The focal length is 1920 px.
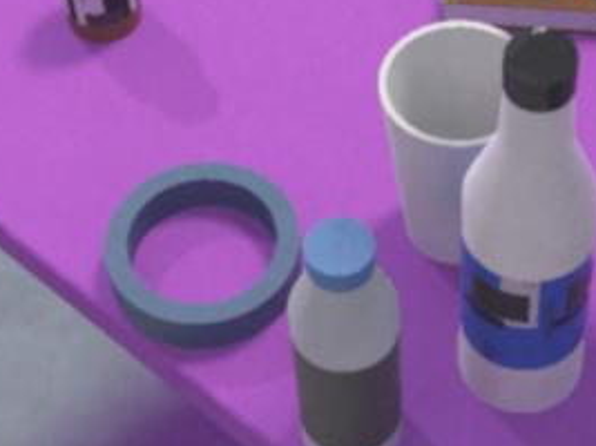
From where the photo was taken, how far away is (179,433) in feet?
5.617

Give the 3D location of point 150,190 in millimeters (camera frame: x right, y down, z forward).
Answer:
(-75, -17, 984)

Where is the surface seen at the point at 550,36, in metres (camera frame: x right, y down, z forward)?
(0.100, -0.074, 0.759)

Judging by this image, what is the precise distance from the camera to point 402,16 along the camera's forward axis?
1.073 m

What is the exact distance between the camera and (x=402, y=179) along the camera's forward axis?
93.3 centimetres

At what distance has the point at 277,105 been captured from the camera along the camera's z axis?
3.418 ft

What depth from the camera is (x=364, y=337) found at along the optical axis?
82.3 cm

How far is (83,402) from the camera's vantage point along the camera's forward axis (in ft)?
5.695

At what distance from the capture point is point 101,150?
1.031 m

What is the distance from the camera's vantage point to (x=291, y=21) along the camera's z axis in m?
1.076

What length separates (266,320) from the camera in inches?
37.61
